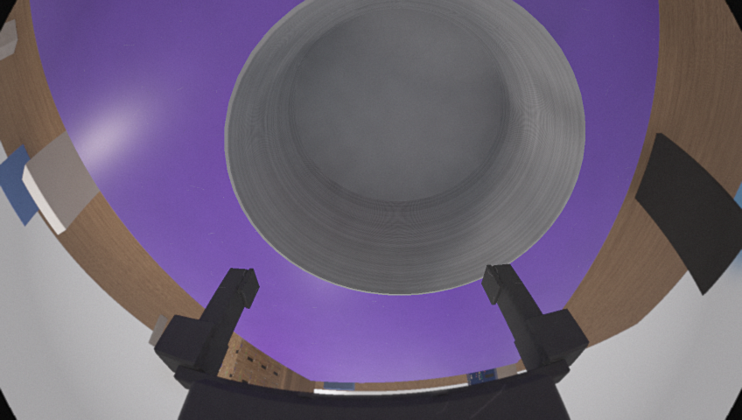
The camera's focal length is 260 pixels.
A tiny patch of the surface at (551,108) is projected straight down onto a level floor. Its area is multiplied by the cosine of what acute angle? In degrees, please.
Approx. 88°.

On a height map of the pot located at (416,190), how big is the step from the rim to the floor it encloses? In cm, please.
Approx. 9 cm.

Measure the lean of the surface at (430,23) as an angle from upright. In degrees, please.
Approx. 90°.

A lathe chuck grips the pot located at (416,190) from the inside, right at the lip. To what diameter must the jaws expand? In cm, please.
Approx. 16 cm.

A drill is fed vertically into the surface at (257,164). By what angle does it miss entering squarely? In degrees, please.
Approx. 88°.

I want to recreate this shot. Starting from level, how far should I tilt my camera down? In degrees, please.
Approx. 50°.

